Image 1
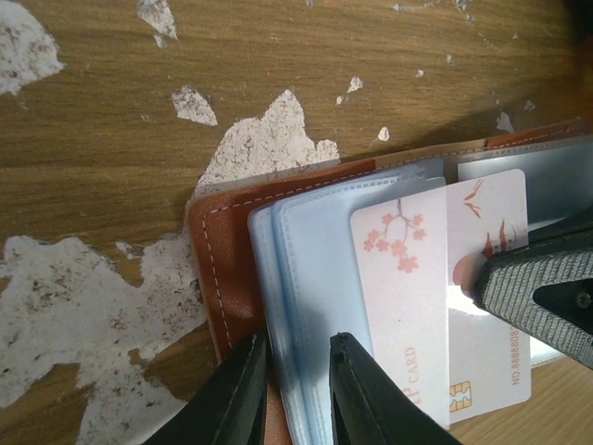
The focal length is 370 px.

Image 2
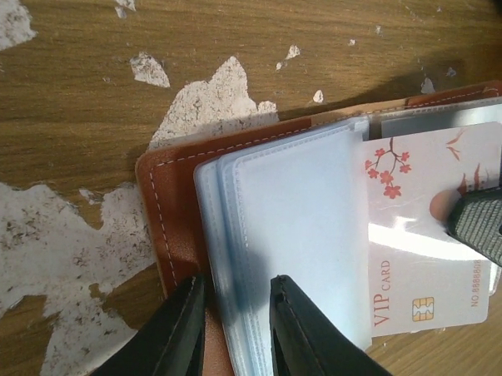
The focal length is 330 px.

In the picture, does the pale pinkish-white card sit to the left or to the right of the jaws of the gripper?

Right

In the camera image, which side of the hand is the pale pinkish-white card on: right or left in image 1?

Right

